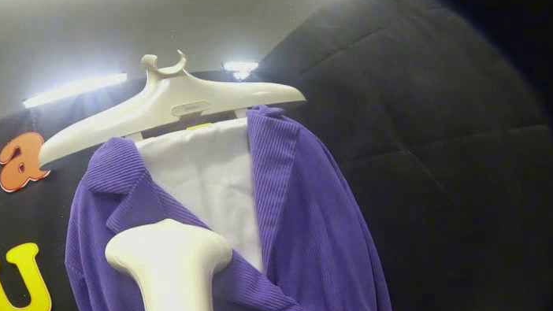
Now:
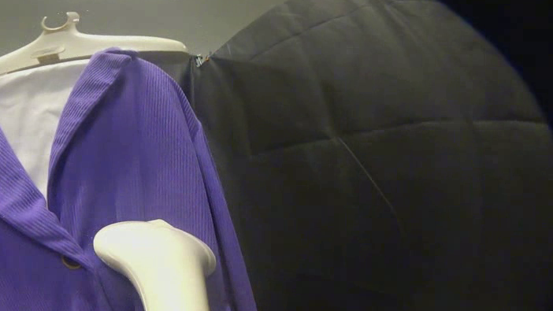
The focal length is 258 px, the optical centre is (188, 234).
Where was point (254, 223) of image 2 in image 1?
hidden
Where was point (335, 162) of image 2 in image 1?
[405, 171]
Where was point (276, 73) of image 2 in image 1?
[331, 86]
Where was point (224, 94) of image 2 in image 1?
hidden
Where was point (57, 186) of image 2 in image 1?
[276, 258]
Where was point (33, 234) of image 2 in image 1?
[276, 301]
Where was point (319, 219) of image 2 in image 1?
[398, 222]
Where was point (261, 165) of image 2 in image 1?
hidden
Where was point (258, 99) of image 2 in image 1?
[320, 112]
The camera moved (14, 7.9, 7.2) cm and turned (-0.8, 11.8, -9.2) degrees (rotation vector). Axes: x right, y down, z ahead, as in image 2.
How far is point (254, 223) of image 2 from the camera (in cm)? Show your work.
In image 1: hidden, so can't triangulate
Depth by eye ≈ 82.1 cm
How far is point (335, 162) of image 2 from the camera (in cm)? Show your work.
In image 1: (405, 171)
Lens distortion: too large to triangulate
Depth by eye ≈ 50.8 cm
